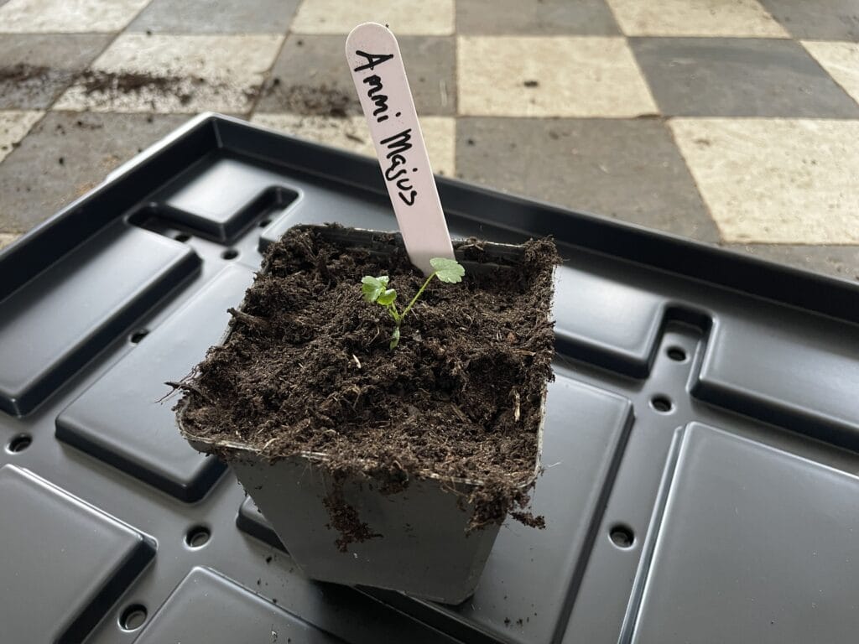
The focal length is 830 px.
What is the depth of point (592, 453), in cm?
31.0
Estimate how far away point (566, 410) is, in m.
0.32
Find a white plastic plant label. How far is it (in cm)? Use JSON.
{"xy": [398, 141], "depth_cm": 25.1}
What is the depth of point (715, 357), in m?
0.34
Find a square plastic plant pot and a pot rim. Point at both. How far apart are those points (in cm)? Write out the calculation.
Square plastic plant pot: at (391, 521), depth ≈ 23.0 cm
Pot rim: at (323, 456), depth ≈ 21.2 cm
Difference in the image plane ≈ 2.6 cm
Depth difference = 23.0 − 21.2 = 1.8 cm
Total distance = √(difference in the image plane² + depth difference²) = √(2.6² + 1.8²) = 3.2 cm
